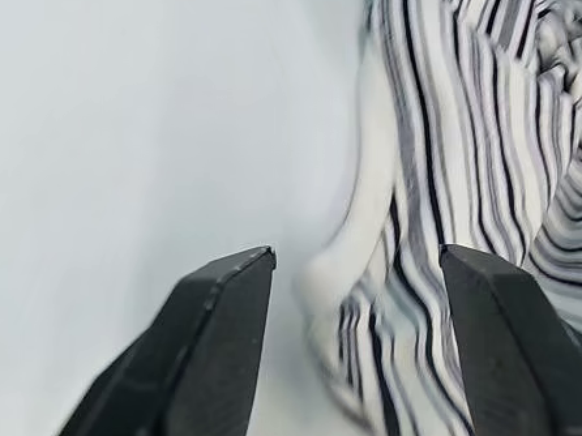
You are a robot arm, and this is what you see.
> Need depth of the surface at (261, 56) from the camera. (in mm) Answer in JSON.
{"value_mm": 176}
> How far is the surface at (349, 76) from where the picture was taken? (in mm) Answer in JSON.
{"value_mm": 184}
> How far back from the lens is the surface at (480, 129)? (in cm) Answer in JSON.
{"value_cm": 18.1}
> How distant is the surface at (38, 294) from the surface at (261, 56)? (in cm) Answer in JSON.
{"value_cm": 12.1}
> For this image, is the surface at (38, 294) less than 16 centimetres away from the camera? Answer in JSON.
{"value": true}
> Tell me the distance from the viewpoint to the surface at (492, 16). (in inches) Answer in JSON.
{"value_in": 8.8}
